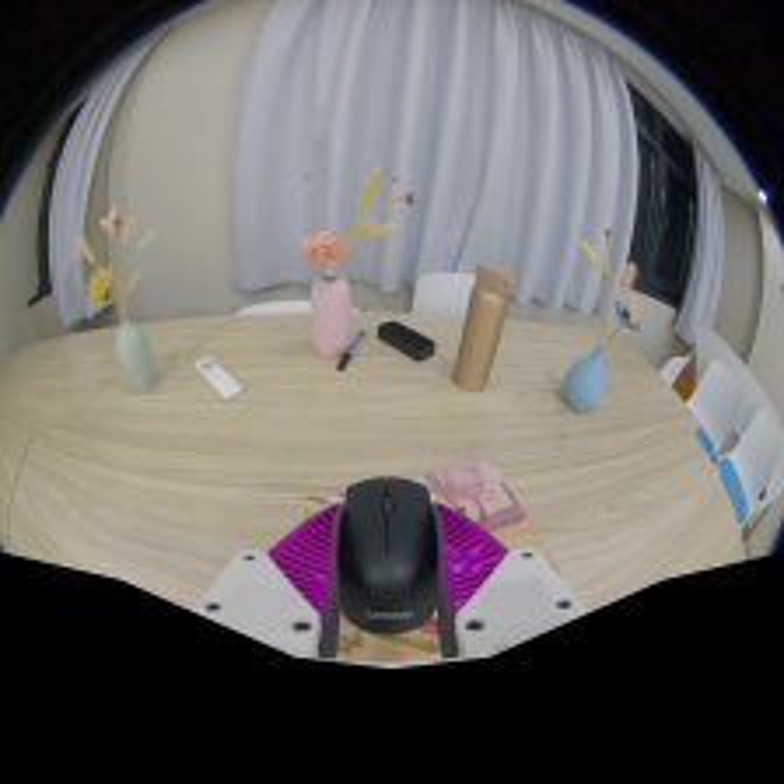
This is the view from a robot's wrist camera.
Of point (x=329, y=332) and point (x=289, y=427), point (x=329, y=332) is higher.
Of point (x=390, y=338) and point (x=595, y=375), point (x=595, y=375) is higher.
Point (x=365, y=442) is 0 millimeters above the tabletop.
